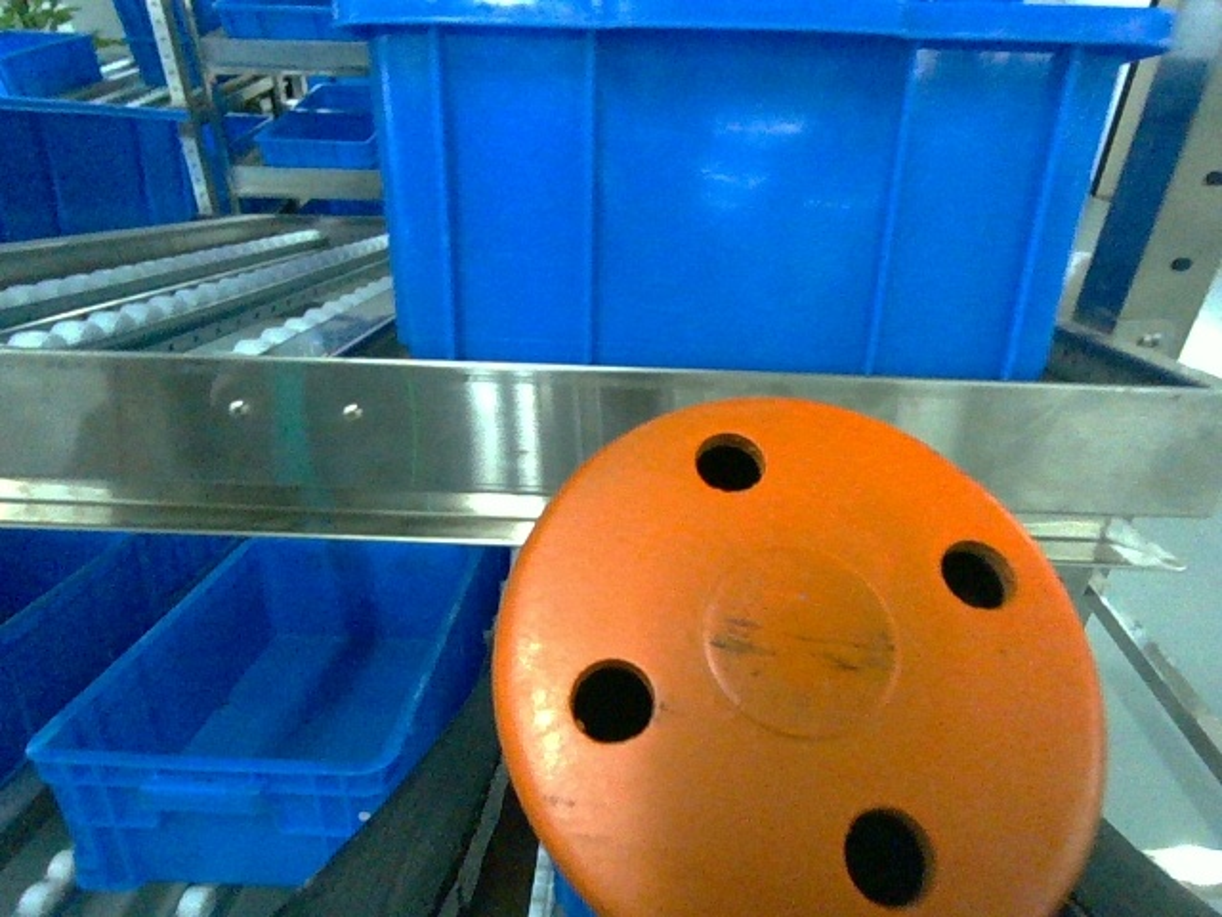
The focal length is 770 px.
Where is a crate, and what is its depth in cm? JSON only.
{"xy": [804, 186], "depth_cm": 33.6}
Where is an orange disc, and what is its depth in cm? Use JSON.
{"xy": [795, 682], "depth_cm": 7.6}
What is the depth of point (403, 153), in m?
0.337
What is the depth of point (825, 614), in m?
0.078
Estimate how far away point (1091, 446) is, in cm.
37.5
